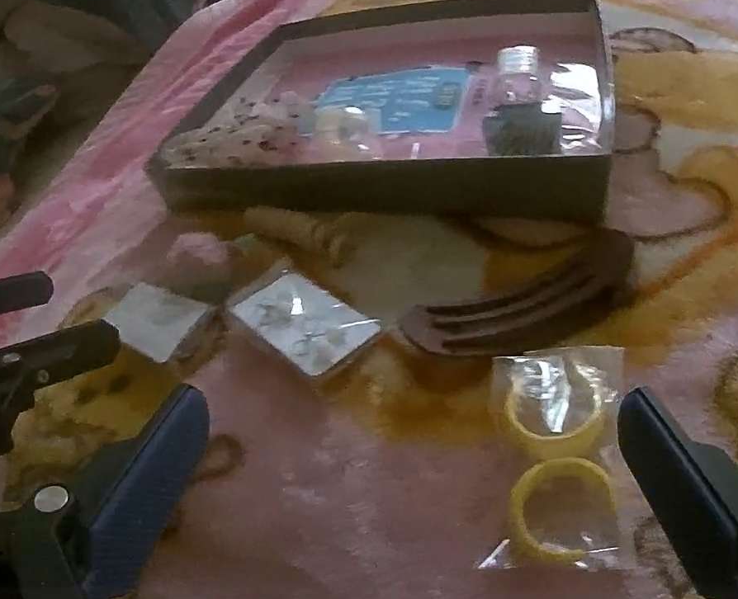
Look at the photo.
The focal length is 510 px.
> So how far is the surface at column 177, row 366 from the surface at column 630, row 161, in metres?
0.270 m
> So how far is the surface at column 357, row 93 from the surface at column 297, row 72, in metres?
0.103 m
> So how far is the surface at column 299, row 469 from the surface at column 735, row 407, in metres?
0.173 m
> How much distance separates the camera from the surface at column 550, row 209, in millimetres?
239 mm
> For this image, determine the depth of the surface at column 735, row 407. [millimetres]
154 mm
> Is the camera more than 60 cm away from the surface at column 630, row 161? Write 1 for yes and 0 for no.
0
